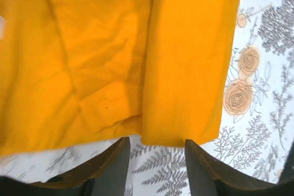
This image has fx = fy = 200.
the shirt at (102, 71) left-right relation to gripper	Left
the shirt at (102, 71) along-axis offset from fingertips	5 centimeters
